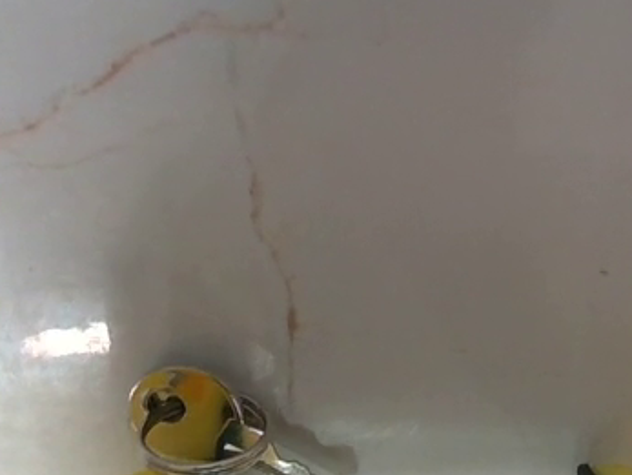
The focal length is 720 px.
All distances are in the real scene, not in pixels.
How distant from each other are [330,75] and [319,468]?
52mm

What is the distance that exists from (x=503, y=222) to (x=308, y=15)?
0.101 ft

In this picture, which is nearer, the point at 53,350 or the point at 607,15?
the point at 607,15

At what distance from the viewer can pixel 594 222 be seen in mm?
78

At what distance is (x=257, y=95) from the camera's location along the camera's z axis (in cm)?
7.7

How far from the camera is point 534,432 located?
0.090 m

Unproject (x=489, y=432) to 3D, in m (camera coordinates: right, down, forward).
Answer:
(0.022, 0.025, 0.090)

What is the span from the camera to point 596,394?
0.087 metres

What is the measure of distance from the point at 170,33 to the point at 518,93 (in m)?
0.037

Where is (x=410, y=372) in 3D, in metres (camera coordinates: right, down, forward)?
(0.012, 0.017, 0.088)

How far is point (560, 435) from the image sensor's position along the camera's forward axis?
0.293 ft

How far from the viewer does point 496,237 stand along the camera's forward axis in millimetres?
80

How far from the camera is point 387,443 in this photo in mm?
93

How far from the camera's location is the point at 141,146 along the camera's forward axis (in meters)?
0.081
